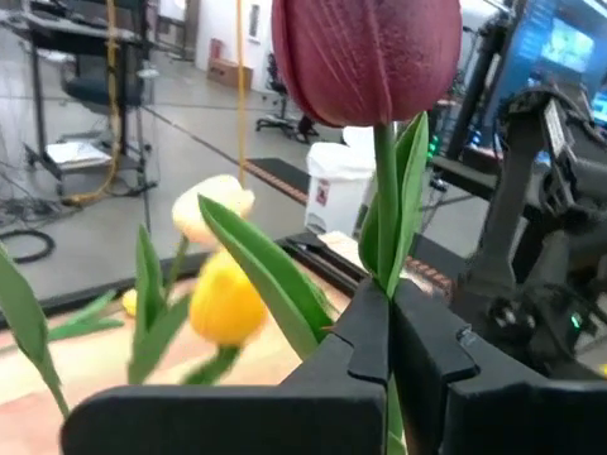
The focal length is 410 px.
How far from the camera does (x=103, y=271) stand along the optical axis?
2.169 meters

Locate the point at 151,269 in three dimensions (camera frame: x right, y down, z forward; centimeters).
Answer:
(-9.1, 2.5, 25.5)

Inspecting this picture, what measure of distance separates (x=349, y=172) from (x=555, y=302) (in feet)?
7.931

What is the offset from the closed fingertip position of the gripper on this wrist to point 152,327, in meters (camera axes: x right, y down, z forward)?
(-0.111, 0.040, 0.146)

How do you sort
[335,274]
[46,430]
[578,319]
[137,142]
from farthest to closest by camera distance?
1. [137,142]
2. [335,274]
3. [46,430]
4. [578,319]

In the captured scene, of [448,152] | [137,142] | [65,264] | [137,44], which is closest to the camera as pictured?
[448,152]

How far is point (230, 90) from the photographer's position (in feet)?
19.823

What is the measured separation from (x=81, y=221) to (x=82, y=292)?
2183mm

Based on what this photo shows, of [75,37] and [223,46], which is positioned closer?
[75,37]

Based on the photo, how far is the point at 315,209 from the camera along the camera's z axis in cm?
296.1

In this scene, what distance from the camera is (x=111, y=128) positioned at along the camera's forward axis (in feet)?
11.186

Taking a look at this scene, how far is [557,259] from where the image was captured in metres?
0.317

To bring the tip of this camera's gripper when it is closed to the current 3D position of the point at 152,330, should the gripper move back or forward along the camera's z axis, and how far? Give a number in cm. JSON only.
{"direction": "forward", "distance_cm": 14.5}

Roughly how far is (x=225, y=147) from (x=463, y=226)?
7.912ft

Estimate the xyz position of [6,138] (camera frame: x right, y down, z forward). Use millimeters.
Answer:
(-2123, -642, 3160)

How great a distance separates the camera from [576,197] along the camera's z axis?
1.047 feet

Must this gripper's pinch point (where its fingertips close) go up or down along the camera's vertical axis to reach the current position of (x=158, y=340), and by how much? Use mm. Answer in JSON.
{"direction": "down", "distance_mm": 48}

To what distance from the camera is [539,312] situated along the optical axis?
307 millimetres

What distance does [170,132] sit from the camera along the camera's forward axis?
14.422ft

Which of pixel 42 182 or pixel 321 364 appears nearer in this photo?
pixel 321 364

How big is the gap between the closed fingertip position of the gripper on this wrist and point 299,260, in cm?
71.3

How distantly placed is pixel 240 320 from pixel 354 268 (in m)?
0.641

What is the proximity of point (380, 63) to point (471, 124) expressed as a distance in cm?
124.6

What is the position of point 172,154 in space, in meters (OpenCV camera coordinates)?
(-1.170, -0.657, 3.839)

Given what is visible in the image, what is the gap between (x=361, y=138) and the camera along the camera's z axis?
2.907 meters

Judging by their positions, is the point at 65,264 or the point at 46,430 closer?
the point at 46,430

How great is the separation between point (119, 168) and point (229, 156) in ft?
3.862
